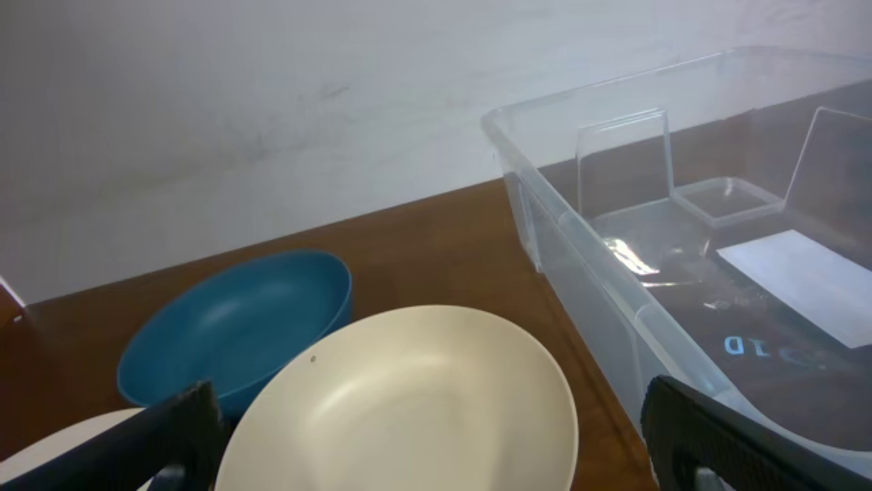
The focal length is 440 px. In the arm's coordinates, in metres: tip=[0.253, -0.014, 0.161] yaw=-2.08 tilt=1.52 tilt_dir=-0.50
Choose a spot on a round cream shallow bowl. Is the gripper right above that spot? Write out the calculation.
Round cream shallow bowl: at (423, 404)
Going straight down, the gripper lands: below the picture
Error right in the picture ~ -0.047 m
Error up in the picture ~ 0.151 m
Picture right, in the arm's axes = (cos(yaw), sin(yaw)) = (cos(-2.08), sin(-2.08)) = (-0.487, -0.873)
Picture up, in the arm's axes = (-sin(yaw), cos(yaw)) = (0.873, -0.487)
Move = error right * picture right + error up * picture up = -0.047 * (-0.487, -0.873) + 0.151 * (0.873, -0.487) = (0.155, -0.033) m
Target = tip + move = (0.253, -0.014) + (0.155, -0.033) = (0.408, -0.047) m
Length of the move = sqrt(0.155**2 + (-0.033)**2) = 0.158 m
Lined up (within 0.02 m)? 0.158 >= 0.02, so no
